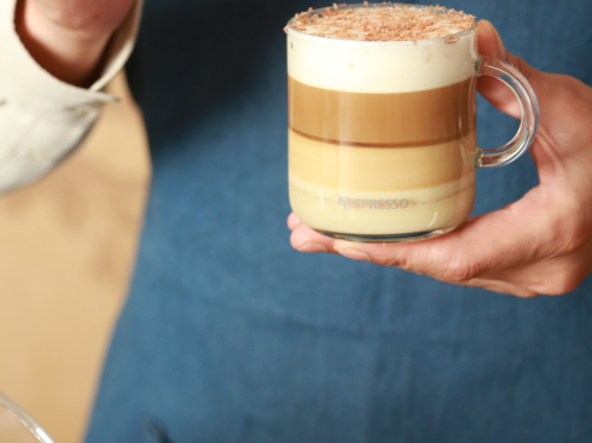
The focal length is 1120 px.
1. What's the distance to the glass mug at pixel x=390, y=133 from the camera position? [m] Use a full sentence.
The glass mug at pixel x=390, y=133 is at a depth of 0.478 m.
